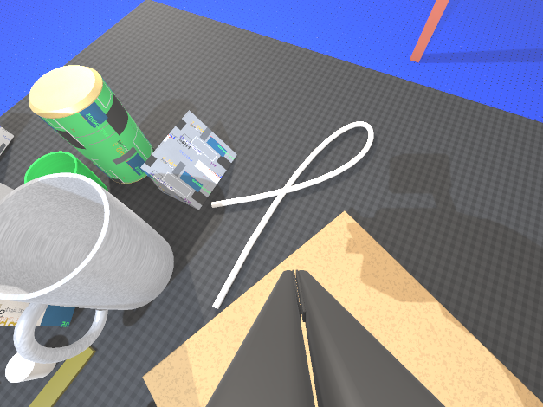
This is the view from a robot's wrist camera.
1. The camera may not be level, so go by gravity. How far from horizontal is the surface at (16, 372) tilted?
0 degrees
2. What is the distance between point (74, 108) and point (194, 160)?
12.0 centimetres
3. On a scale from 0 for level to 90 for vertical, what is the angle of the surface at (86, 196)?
90 degrees
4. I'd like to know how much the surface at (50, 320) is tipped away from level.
90 degrees
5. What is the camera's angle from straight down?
26 degrees
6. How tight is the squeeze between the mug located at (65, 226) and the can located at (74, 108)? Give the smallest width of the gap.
6.4 centimetres
